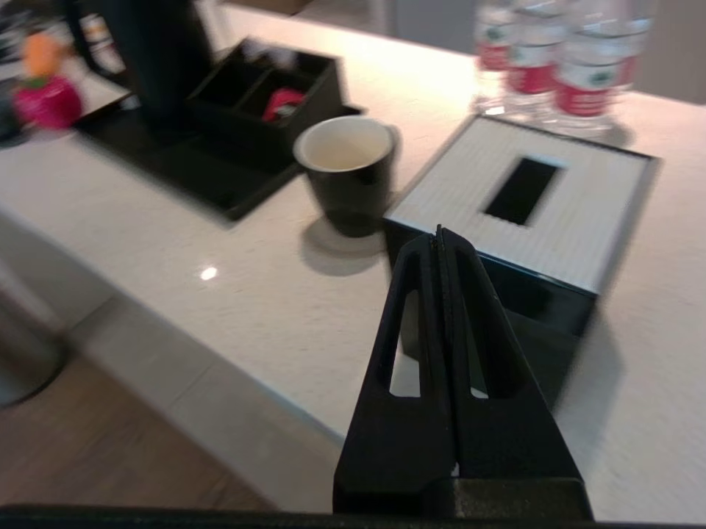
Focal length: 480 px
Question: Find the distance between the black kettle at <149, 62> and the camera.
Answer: I'd say 60.6 cm.

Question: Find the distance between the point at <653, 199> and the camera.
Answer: I'd say 44.3 cm.

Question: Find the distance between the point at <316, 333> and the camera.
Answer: I'd say 41.2 cm.

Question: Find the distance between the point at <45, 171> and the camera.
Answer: I'd say 70.6 cm.

